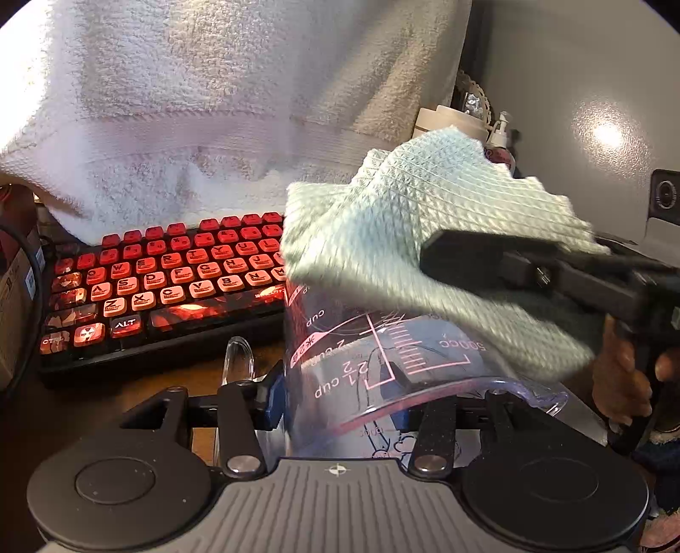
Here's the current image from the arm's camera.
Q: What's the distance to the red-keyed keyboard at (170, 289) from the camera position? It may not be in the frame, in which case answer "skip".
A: ~17.1 centimetres
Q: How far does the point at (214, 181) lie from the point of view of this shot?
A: ~26.6 centimetres
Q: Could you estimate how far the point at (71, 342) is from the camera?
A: ~12.1 centimetres
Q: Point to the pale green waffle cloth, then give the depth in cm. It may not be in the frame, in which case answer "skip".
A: (408, 238), 10.1 centimetres
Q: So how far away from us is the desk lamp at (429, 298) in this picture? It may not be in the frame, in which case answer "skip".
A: skip
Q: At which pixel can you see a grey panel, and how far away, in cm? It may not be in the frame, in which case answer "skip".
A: (574, 106), 32.1 centimetres
